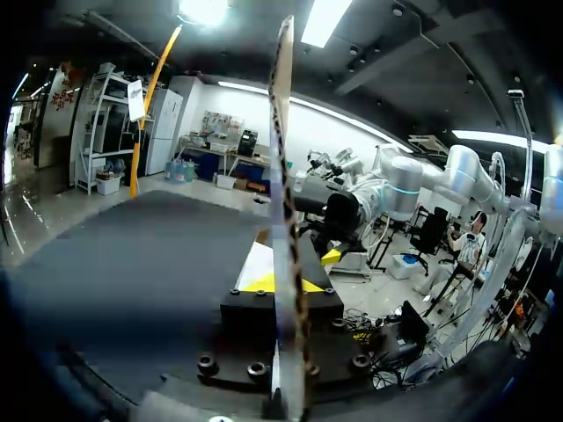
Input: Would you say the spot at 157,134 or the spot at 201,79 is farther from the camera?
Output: The spot at 201,79
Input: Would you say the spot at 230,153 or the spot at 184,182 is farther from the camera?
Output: The spot at 230,153
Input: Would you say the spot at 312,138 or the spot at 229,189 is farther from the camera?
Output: The spot at 312,138
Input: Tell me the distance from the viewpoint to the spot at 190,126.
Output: 4.25 m
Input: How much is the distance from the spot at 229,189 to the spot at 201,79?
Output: 3.22 m
